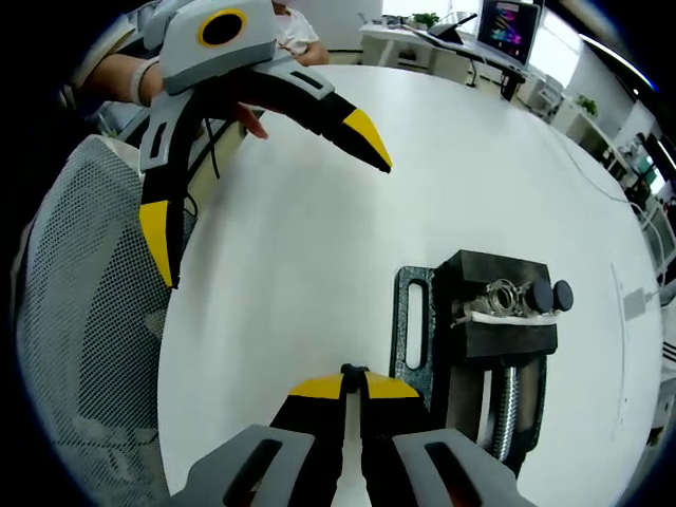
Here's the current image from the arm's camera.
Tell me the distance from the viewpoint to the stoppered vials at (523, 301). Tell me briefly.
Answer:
The distance from the camera to the stoppered vials at (523, 301) is 3.8 in.
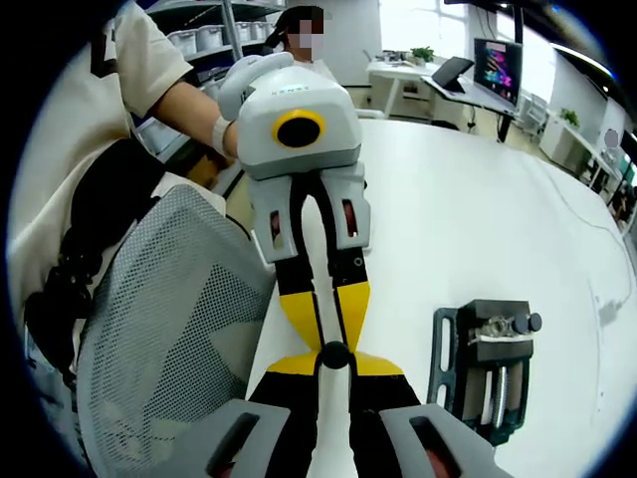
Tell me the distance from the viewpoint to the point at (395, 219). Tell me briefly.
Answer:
The distance from the camera to the point at (395, 219) is 11.1 in.
